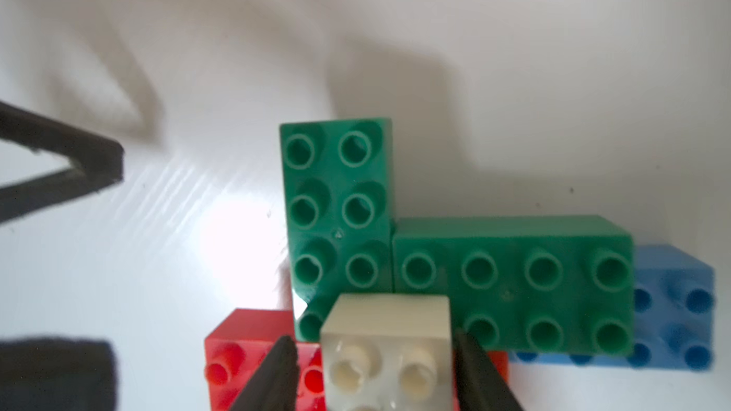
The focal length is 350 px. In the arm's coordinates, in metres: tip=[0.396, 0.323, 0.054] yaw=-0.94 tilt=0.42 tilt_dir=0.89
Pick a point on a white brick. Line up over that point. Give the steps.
White brick: at (385, 373)
Where the gripper would land: (366, 362)
Gap right in the image ≈ 0.006 m
Gap up in the image ≈ 0.006 m (as if seen from straight overhead; perspective puts the point's pixel below the landing spot)
Image right, in the arm's axes = (cos(yaw), sin(yaw)) = (cos(-0.94), sin(-0.94)) = (0.590, -0.808)
Image up, in the arm's axes = (-sin(yaw), cos(yaw)) = (0.808, 0.590)
Move = gap right · image right + gap up · image up = 0.006 · (0.590, -0.808) + 0.006 · (0.808, 0.590) = (0.008, -0.001) m
New position = tip + move = (0.396, 0.323) + (0.008, -0.001) = (0.404, 0.322) m
Distance to move = √(0.008² + (-0.001)²) = 0.008 m
Lined up to begin with (within 0.02 m)? 0.008 < 0.02, so yes
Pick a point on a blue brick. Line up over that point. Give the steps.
Blue brick: at (670, 307)
Where the gripper would land: (366, 362)
Gap right in the image ≈ 0.091 m
Gap up in the image ≈ 0.009 m
Image right, in the arm's axes = (cos(yaw), sin(yaw)) = (cos(-0.94), sin(-0.94)) = (0.590, -0.808)
Image up, in the arm's axes = (-sin(yaw), cos(yaw)) = (0.808, 0.590)
Move = gap right · image right + gap up · image up = 0.091 · (0.590, -0.808) + 0.009 · (0.808, 0.590) = (0.061, -0.068) m
New position = tip + move = (0.396, 0.323) + (0.061, -0.068) = (0.457, 0.255) m
Distance to move = √(0.061² + (-0.068)²) = 0.091 m
Lined up to begin with (within 0.02 m)? 0.091 ≥ 0.02, so no
